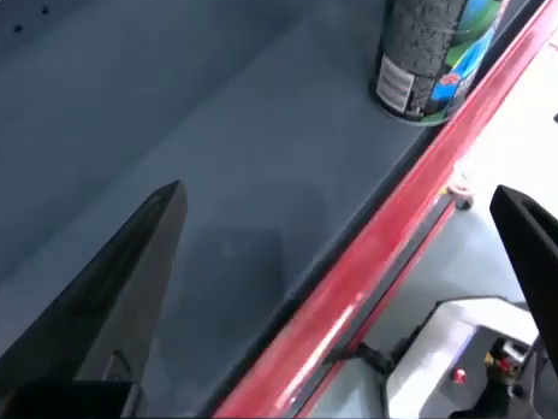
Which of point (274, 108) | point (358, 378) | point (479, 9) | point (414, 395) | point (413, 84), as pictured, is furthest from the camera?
point (358, 378)

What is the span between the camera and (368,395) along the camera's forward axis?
988 millimetres

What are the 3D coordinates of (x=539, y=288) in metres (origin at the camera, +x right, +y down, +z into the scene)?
(0.068, 0.021, 0.097)

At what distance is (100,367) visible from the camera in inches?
2.91

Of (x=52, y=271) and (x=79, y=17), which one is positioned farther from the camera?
(x=79, y=17)

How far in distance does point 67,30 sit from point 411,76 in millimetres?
280

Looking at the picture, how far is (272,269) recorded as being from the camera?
0.230m

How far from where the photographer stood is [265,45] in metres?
0.310

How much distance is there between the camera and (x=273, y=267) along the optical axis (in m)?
0.231

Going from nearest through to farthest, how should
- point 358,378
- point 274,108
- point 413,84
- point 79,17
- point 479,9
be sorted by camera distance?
point 479,9 < point 413,84 < point 274,108 < point 79,17 < point 358,378

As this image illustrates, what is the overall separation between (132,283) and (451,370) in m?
0.947

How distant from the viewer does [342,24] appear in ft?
1.023

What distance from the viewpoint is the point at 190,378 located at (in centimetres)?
20.9

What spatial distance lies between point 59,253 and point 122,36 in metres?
0.183

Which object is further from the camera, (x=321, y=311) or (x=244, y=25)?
(x=244, y=25)

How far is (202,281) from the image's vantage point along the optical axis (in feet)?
0.761

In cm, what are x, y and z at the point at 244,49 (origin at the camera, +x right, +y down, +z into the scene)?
(-2.6, -12.3, 31.0)

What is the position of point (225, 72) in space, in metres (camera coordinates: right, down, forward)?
(-0.039, -0.102, 0.301)

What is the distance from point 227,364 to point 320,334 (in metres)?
0.055

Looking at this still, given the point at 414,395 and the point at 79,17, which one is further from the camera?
the point at 414,395

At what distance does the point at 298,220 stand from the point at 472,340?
2.732 ft

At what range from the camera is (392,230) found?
250 millimetres

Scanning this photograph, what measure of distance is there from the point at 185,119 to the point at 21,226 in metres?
0.123
